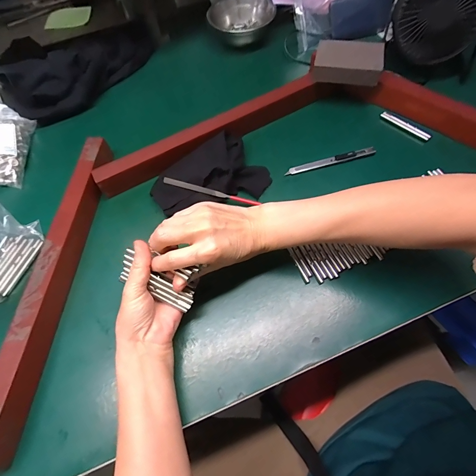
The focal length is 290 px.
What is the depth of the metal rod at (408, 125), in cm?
43.1
